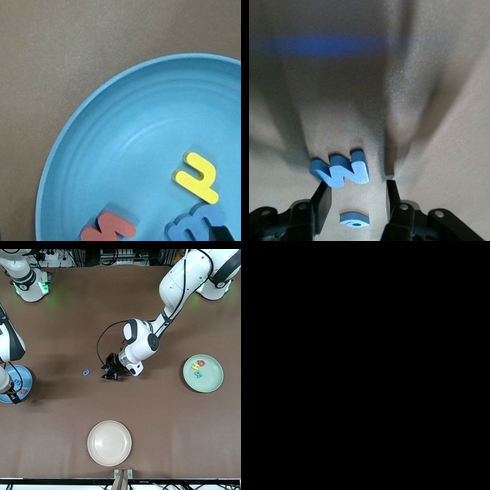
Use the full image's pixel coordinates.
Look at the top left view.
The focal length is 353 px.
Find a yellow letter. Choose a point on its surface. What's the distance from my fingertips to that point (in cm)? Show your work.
Where the fingertips would meet: at (106, 232), depth ≈ 16.4 cm
Yellow letter: at (202, 179), depth ≈ 23.2 cm
Forward = object depth - fingertip depth = 23.2 - 16.4 = 6.8 cm
Right of the fingertips ≈ 5.9 cm
Down from the fingertips ≈ -1.0 cm
Total distance = √(forward² + right² + down²) = √(6.8² + 5.9² + (-1.0)²) = 9.1 cm
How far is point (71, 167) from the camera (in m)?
0.220
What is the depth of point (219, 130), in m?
0.243
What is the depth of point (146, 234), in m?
0.231
